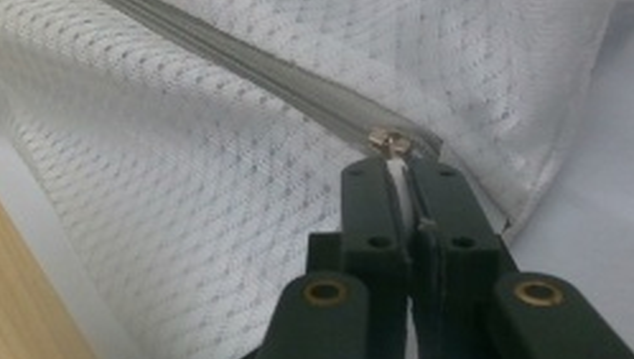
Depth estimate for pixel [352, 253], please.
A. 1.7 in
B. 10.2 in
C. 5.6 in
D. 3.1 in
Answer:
D
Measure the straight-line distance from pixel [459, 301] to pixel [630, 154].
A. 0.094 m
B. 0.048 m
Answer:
A
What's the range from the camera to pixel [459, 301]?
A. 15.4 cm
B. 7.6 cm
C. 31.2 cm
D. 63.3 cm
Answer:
B
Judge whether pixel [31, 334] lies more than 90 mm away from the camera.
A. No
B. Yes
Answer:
B
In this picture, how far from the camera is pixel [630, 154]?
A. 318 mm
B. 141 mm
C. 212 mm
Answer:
B
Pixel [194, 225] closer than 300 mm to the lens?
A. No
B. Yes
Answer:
B
